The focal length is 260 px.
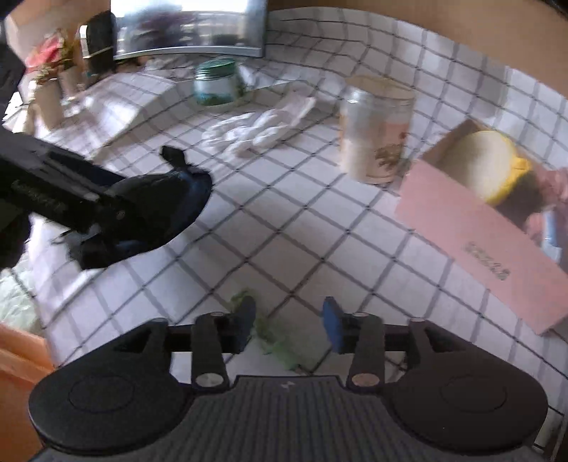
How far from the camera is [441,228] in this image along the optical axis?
0.202 m

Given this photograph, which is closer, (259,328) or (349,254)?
(259,328)

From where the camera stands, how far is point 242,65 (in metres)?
0.429

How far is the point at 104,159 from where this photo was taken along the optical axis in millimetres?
322

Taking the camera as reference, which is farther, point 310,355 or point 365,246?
point 365,246

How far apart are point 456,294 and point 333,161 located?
197 millimetres

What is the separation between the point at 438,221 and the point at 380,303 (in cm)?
8.8

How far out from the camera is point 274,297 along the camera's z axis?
0.633 feet

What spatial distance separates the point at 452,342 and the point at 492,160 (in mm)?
218

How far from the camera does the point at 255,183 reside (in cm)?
27.4

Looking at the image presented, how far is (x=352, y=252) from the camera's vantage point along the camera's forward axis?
0.710ft

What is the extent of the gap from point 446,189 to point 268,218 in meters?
0.158

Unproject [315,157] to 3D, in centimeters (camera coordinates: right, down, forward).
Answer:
(3.3, -9.4, 30.1)

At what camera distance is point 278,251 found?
0.717 ft

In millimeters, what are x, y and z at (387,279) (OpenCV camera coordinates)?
(80, 34, 199)

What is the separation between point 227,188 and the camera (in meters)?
0.270

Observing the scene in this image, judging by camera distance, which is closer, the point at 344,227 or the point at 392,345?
the point at 392,345

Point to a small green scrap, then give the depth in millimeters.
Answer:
(280, 348), 168 millimeters
